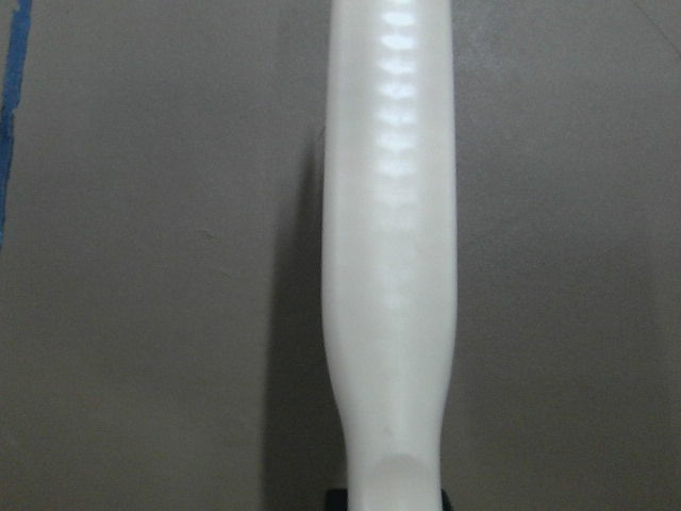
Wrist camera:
In camera coordinates, the point at column 662, row 398 has a depth of 24 centimeters.
Straight-line distance, the point at column 565, row 389 to the point at column 415, row 479: 13 centimeters.
From the camera's viewpoint, the farther of the point at column 415, row 479 and the point at column 479, row 323 is the point at column 479, row 323.
